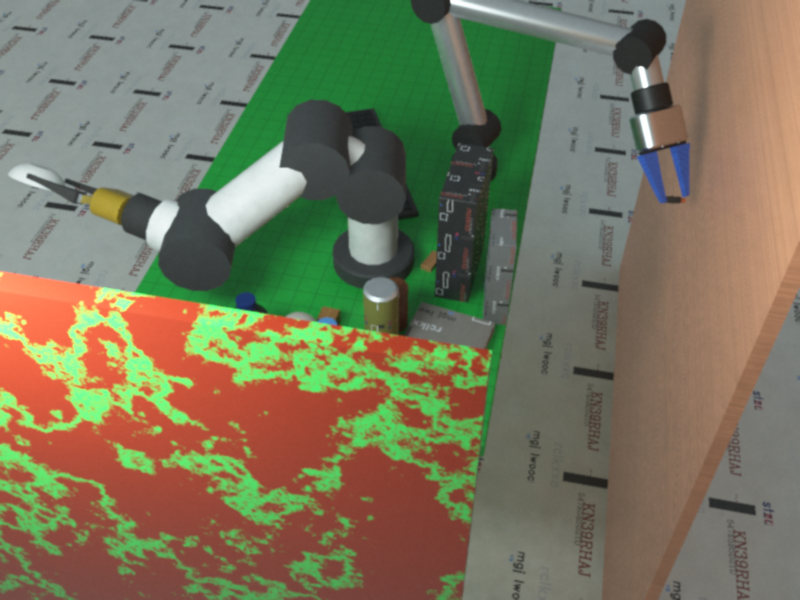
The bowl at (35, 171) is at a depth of 1.41 m.
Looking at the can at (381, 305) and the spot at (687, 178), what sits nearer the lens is the can at (381, 305).
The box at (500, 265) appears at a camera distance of 1.38 m.
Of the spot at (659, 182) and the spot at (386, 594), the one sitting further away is the spot at (659, 182).
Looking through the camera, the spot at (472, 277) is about 1.50 m away.
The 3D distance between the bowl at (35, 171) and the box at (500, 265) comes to 0.75 m.
